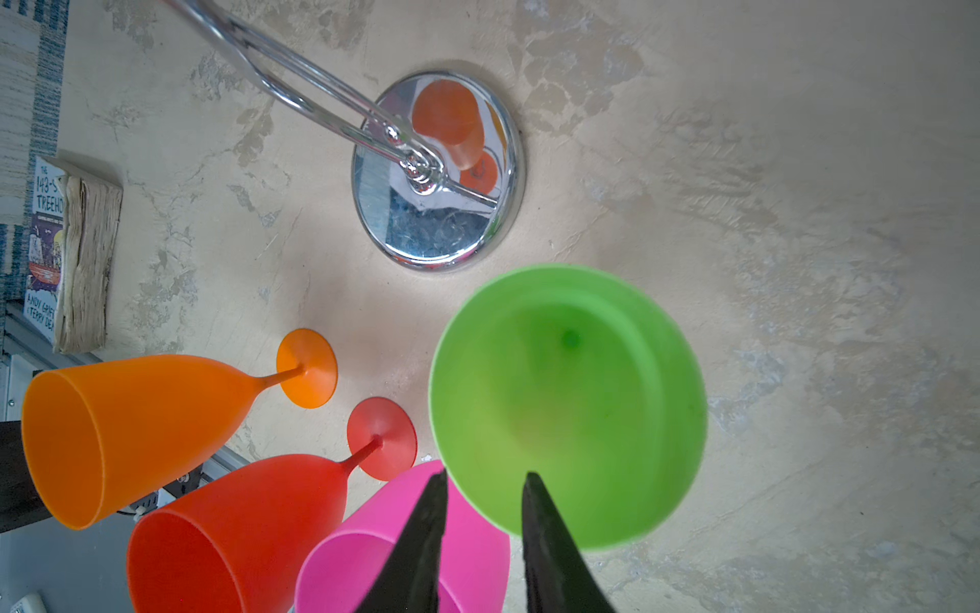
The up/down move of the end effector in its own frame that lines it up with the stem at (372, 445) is 16 centimeters down.
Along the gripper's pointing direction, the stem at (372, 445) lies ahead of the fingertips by 16 centimeters.
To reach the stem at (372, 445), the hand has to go left.
